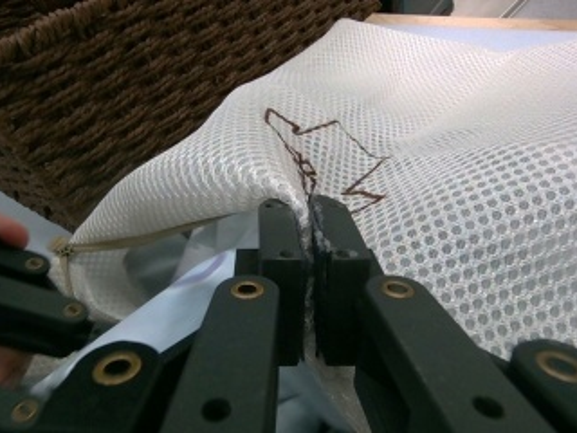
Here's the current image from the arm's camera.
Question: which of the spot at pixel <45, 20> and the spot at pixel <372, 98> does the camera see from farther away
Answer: the spot at pixel <372, 98>

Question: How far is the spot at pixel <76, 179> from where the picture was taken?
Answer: 224 mm

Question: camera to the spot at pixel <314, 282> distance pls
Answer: 91 mm

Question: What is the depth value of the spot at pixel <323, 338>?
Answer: 84 mm

